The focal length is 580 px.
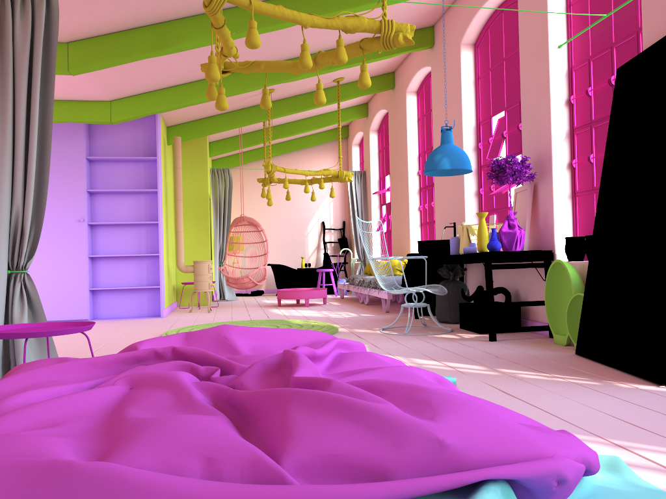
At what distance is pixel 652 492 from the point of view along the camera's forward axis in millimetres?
1848

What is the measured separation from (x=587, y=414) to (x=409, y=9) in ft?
19.8

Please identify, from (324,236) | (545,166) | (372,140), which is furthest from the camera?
(324,236)

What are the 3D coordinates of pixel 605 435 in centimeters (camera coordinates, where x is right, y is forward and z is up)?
(115, 244, -76)

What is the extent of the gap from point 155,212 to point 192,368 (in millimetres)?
7026

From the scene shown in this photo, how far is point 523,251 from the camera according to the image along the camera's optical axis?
17.4ft

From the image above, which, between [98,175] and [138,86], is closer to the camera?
[138,86]

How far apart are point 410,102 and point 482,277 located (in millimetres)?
4001

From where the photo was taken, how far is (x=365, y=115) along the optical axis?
484 inches

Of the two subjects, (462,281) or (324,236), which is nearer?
(462,281)

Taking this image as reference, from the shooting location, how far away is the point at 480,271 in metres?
6.98

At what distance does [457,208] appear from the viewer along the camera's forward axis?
764 cm

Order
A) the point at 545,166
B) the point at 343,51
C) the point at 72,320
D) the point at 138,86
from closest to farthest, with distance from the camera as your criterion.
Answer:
the point at 343,51 → the point at 545,166 → the point at 138,86 → the point at 72,320

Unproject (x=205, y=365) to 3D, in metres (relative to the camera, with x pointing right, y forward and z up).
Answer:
(-0.46, 2.09, -0.40)

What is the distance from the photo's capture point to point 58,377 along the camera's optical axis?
6.43 feet

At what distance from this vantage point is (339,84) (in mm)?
10131

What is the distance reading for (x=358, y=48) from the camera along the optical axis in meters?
4.29

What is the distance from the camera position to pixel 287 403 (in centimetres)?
139

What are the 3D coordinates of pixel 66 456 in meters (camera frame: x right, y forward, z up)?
(-0.54, 1.16, -0.40)

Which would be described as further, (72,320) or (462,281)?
(72,320)

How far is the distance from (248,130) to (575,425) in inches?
395

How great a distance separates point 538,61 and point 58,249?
664 centimetres

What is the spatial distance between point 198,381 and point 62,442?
23.1 inches
